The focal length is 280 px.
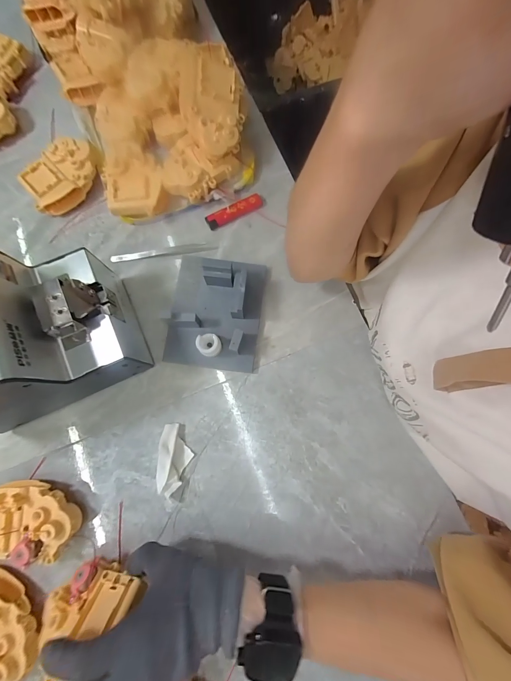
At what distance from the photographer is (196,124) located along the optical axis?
327 mm

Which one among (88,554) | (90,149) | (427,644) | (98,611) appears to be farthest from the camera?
(90,149)

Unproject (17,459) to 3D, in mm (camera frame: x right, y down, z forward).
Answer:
(-274, 137, 322)

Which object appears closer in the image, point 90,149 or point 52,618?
point 52,618

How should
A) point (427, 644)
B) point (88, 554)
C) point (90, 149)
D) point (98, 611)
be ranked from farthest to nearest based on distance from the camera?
point (90, 149) → point (88, 554) → point (98, 611) → point (427, 644)

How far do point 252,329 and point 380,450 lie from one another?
203 millimetres

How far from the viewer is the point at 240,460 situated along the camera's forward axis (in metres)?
0.320

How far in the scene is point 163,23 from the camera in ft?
1.275

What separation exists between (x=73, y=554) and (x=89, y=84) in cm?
59.0

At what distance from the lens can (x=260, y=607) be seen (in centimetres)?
22.4

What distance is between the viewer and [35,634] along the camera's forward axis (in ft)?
0.892

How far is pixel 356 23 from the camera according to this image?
69.4cm

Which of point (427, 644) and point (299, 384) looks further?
point (299, 384)

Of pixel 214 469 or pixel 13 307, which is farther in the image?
pixel 214 469

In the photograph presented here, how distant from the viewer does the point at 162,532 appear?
11.92 inches

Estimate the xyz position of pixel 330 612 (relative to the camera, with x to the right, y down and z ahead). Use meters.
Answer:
(0.060, 0.217, 0.223)

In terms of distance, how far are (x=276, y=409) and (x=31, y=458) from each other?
0.288m

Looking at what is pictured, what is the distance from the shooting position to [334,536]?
304mm

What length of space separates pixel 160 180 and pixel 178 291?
0.454 ft

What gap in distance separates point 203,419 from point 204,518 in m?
0.105

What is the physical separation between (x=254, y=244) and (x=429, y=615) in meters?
0.401

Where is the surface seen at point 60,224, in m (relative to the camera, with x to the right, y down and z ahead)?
(-0.262, -0.156, 0.377)

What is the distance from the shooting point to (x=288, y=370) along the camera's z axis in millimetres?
339
